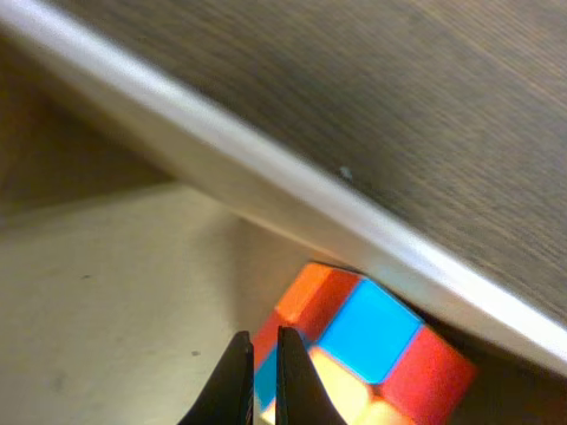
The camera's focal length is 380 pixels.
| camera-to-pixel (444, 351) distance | 12 cm |
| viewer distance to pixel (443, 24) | 19 cm |
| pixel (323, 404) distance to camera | 6 cm |
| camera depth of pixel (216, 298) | 16 cm |
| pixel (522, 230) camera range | 20 cm |
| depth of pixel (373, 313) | 12 cm |
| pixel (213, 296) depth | 16 cm |
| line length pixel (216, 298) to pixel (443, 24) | 17 cm |
